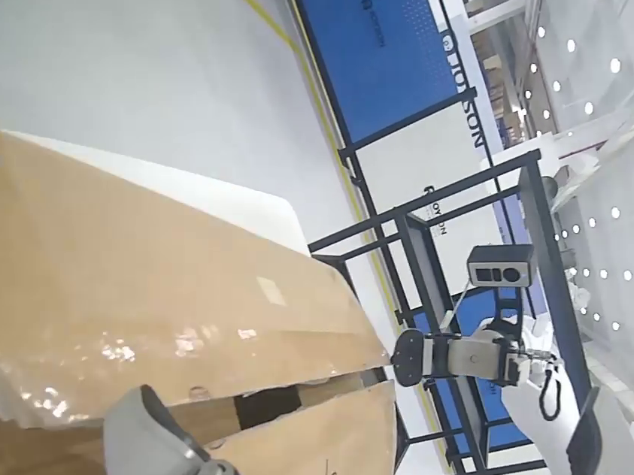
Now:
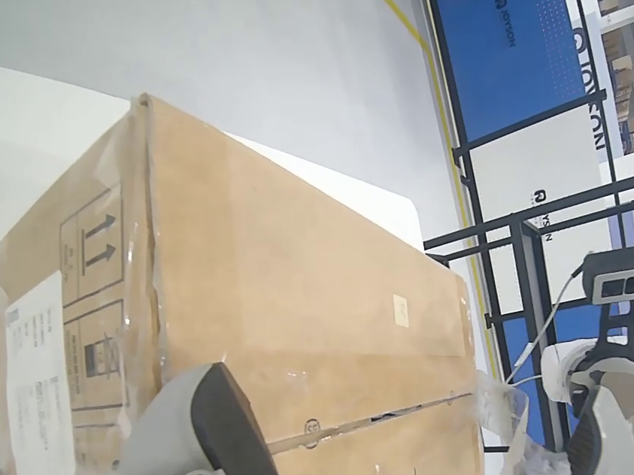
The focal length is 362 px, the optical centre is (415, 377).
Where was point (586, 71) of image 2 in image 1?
[458, 71]
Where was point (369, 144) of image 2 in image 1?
[248, 149]
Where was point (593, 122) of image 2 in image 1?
[471, 120]
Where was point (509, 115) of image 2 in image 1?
[390, 115]
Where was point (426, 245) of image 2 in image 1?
[314, 246]
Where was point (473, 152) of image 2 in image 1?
[359, 152]
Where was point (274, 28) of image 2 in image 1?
[126, 33]
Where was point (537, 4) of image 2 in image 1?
[403, 5]
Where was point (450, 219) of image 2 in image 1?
[344, 219]
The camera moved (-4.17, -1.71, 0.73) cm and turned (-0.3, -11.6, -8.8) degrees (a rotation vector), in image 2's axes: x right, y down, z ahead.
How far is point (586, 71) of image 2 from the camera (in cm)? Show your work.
In image 1: (458, 71)
Lens distortion: too large to triangulate
Depth by eye: about 229.9 cm
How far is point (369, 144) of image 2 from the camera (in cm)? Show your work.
In image 1: (248, 149)
Lens distortion: too large to triangulate
Depth by eye: about 172.7 cm
